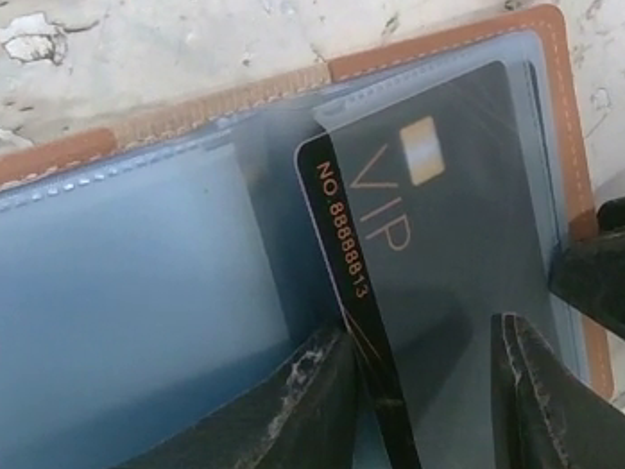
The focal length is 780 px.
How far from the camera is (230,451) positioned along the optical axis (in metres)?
0.085

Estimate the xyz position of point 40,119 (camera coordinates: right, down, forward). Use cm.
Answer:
(-4.0, -1.7, 12.6)

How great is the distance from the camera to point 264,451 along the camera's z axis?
8.4 centimetres

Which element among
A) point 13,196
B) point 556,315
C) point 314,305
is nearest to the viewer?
point 13,196

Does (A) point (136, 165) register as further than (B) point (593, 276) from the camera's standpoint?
No

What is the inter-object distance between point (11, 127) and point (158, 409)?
50mm

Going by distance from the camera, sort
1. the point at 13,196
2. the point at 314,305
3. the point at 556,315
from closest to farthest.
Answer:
the point at 13,196 → the point at 314,305 → the point at 556,315

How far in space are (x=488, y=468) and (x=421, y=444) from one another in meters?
0.024

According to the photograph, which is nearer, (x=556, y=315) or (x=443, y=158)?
(x=443, y=158)

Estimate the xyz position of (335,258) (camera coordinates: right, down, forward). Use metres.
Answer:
(0.005, 0.004, 0.140)

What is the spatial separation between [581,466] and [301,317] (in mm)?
81

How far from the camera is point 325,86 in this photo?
148 millimetres

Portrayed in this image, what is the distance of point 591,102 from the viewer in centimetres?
18.6

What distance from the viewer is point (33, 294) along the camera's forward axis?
12.5 cm

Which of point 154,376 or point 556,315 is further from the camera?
point 556,315

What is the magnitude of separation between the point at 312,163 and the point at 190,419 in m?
0.049

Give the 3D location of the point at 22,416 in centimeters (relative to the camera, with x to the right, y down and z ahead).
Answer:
(-4.2, 2.7, 12.7)

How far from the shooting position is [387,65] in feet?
0.508

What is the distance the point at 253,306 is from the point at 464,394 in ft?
0.168

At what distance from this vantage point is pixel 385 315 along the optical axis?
0.148 meters

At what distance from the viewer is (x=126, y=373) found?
13.3cm

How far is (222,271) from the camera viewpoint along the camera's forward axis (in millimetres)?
139

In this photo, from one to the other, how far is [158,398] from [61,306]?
22 mm
